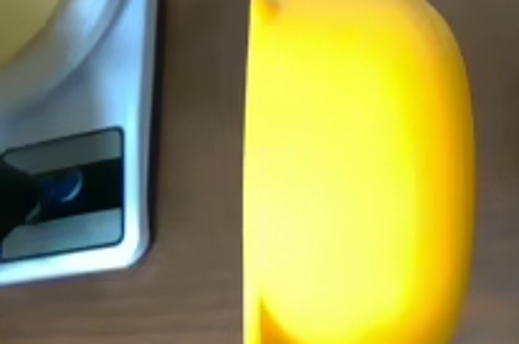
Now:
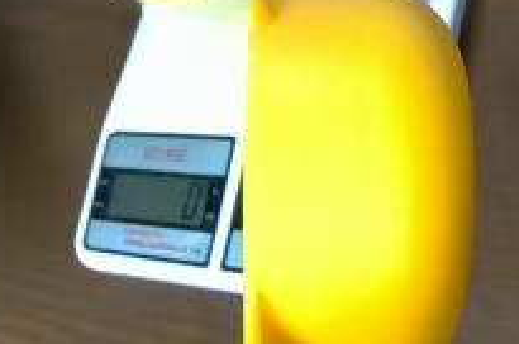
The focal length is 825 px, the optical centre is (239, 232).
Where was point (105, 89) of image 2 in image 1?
out of view
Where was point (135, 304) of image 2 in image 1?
out of view
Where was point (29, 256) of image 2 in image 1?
out of view
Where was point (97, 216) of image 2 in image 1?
out of view
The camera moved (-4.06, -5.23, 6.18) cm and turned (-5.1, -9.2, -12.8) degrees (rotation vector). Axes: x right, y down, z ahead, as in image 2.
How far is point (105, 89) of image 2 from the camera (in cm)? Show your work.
In image 1: out of view, so can't triangulate
Depth by eye ≈ 41.7 cm
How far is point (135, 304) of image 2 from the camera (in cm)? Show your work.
In image 1: out of view, so can't triangulate
Depth by eye ≈ 35.8 cm
